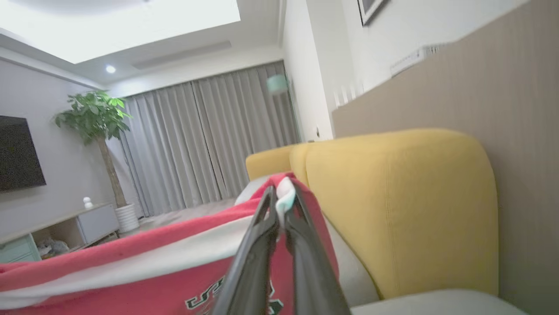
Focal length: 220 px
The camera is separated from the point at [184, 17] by 90.6in.
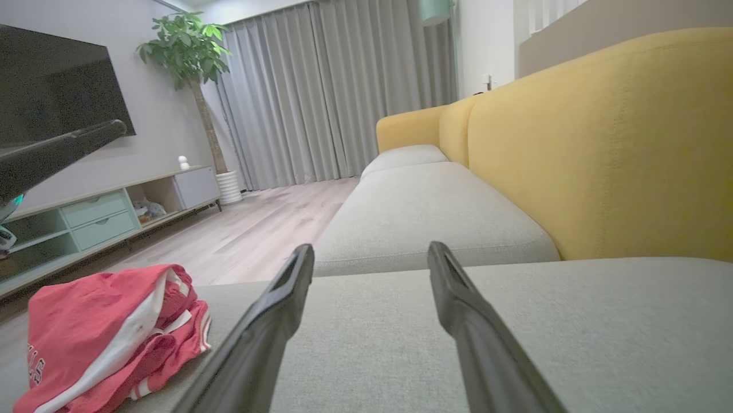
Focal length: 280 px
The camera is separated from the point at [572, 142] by 20.7in.
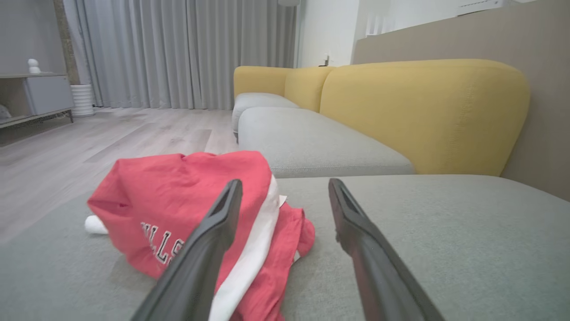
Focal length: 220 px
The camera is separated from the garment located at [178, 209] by 7.7in.
